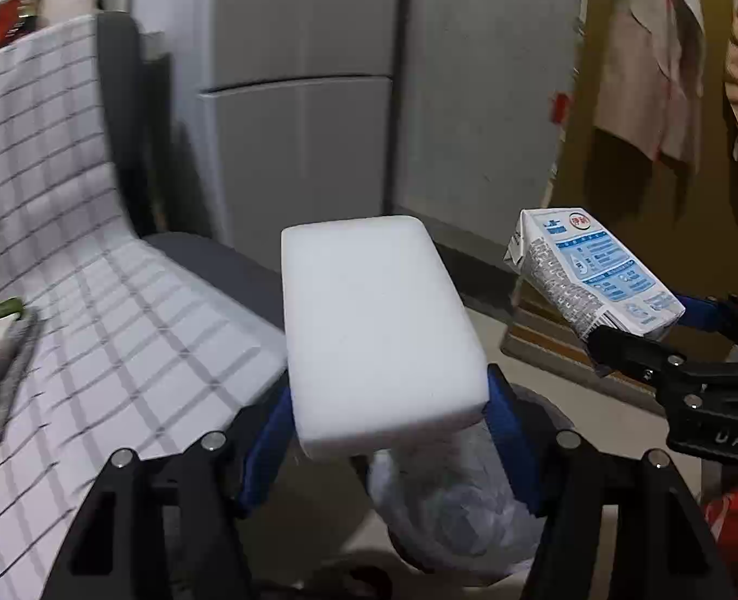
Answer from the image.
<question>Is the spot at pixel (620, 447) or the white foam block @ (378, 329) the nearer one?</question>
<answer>white foam block @ (378, 329)</answer>
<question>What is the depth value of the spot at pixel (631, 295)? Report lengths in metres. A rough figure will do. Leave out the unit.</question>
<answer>0.13</answer>
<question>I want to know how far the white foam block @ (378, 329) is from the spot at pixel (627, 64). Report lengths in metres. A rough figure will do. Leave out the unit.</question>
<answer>0.72</answer>
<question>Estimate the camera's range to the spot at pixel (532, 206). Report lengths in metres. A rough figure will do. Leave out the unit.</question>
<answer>0.80</answer>
